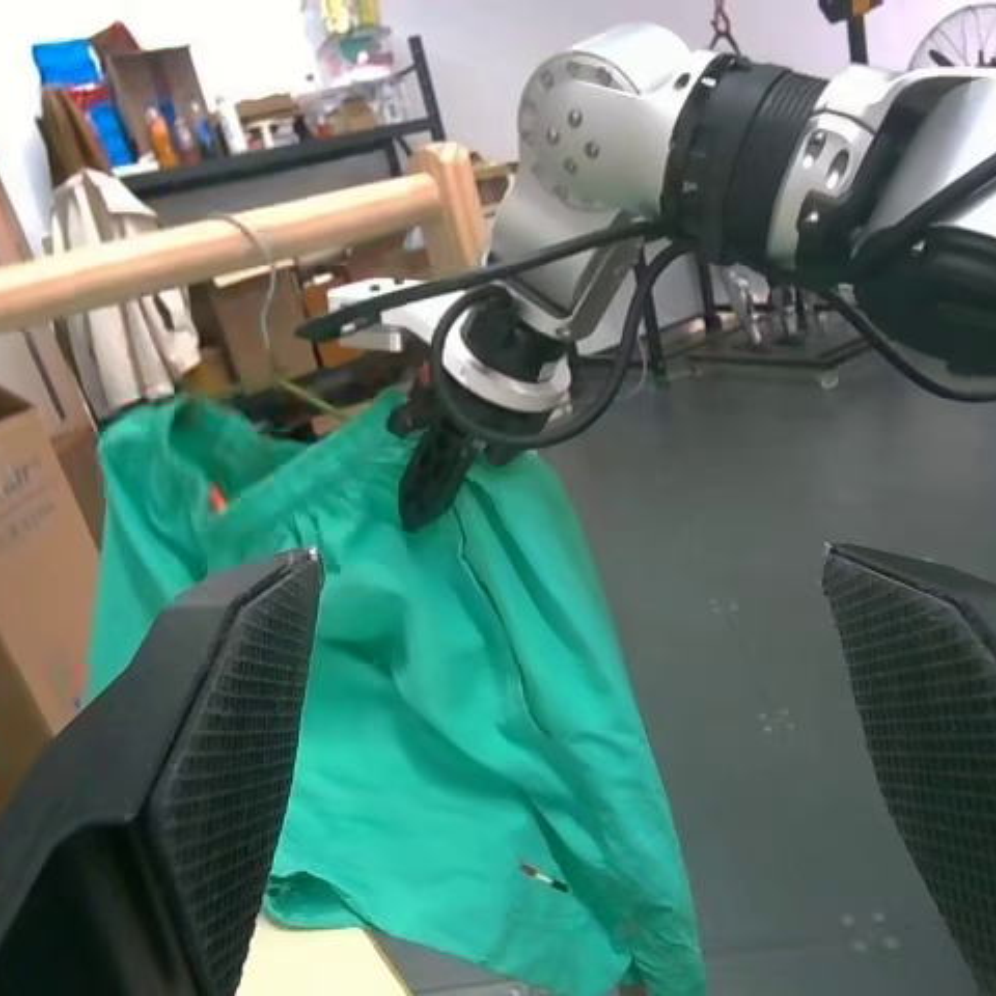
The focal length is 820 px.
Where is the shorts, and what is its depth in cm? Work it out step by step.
Position in the image: (445, 685)
Endpoints: (394, 389), (394, 936)
Size in the image = 936 - 389 = 547 px
Actual size ≈ 25.0 cm
Depth = focal length * actual size / size in the image = 820 * 25.0 / 547 = 37.5 cm
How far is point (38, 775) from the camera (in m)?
0.06
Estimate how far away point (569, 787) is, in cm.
39.1
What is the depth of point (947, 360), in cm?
27.0
